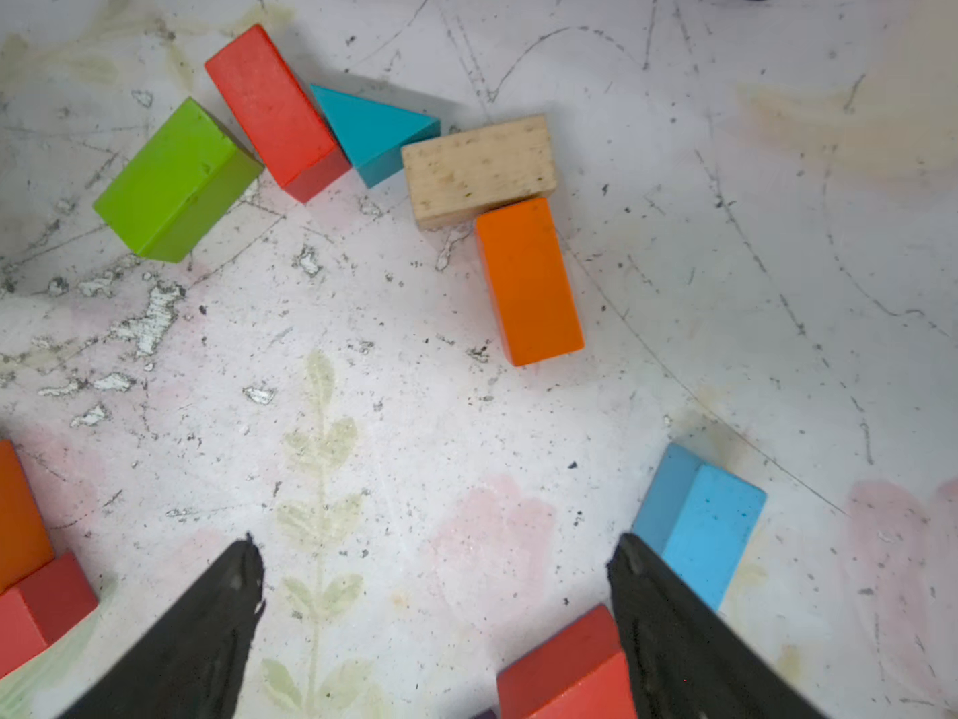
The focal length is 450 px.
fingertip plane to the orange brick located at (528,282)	10.5 cm
